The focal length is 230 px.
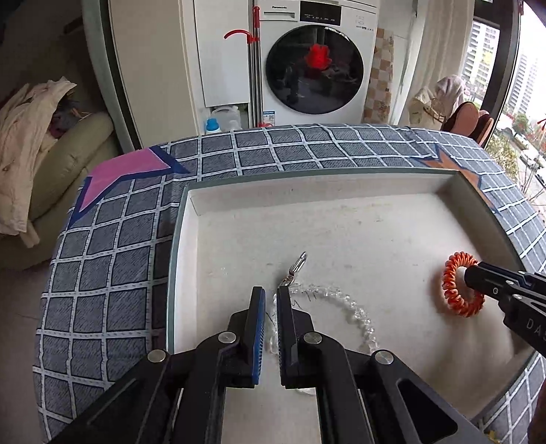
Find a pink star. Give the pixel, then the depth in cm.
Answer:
[121, 178], 23.9 cm

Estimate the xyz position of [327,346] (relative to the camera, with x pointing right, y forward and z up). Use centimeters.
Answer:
(1.8, 6.4, -4.0)

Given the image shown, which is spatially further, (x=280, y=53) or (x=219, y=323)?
(x=280, y=53)

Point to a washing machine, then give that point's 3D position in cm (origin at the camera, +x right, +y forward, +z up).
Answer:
(315, 56), at (20.2, 86.0, 78.9)

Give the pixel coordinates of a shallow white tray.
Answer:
(306,192)

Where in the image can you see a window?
(528, 93)

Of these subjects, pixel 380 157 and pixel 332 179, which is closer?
pixel 332 179

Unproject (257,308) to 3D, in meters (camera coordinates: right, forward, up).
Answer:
(-0.006, 0.091, -0.036)

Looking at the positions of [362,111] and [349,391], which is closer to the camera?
[349,391]

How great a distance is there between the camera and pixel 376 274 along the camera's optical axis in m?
0.152

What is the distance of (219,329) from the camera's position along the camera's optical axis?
0.422 ft

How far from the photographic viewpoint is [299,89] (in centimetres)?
99.3

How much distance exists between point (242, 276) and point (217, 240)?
0.126 ft

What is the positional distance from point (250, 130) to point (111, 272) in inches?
9.34

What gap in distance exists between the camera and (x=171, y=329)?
10.1 cm

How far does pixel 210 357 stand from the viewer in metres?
0.059

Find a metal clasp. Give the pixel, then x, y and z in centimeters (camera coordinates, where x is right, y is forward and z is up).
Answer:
(298,263), at (1.7, 15.5, -2.9)

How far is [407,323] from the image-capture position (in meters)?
0.126

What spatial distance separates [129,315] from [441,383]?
0.228 m

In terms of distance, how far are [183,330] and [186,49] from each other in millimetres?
845

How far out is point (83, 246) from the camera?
173 millimetres

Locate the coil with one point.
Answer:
(454,289)

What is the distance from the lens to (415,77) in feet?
2.752
